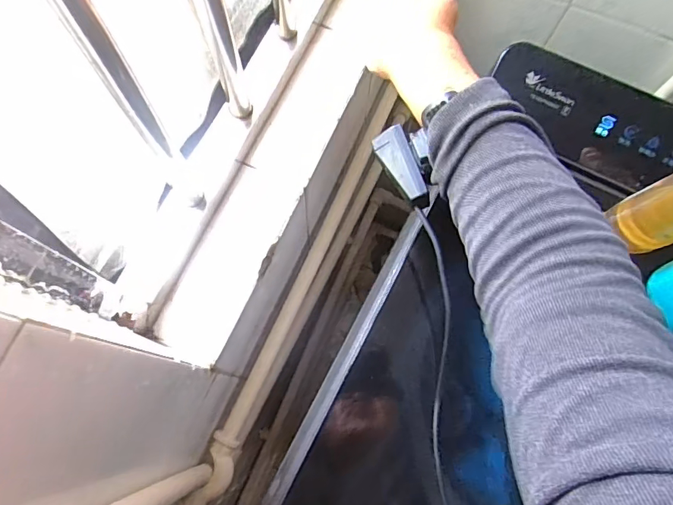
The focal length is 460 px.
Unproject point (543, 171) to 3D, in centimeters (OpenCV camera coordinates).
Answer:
(13.7, -5.4, 30.3)

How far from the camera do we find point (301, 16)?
512mm

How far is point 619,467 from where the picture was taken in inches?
6.76

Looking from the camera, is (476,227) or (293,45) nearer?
(476,227)

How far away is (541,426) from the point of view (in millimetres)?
214

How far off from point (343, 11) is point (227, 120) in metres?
0.210

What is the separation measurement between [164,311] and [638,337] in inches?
14.68

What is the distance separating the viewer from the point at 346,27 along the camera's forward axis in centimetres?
54.5

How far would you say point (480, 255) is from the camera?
32.5cm

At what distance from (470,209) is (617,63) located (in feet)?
1.619

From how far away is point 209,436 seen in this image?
513mm

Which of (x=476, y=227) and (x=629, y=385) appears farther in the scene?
(x=476, y=227)

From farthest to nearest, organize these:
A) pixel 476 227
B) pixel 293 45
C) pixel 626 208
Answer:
pixel 293 45, pixel 626 208, pixel 476 227

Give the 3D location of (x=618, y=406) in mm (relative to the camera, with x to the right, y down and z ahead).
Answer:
(120, 66, 195)

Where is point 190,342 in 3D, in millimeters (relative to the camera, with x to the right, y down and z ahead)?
(-135, 83, 423)

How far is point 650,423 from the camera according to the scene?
0.183m

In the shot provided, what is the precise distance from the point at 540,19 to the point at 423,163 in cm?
41.7

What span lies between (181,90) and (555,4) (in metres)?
0.500

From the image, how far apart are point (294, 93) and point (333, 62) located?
6.4 cm

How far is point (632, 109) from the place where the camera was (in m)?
0.444

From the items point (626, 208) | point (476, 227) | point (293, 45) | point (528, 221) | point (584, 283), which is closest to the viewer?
point (584, 283)

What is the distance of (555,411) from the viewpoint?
0.211 meters

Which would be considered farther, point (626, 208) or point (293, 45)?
point (293, 45)
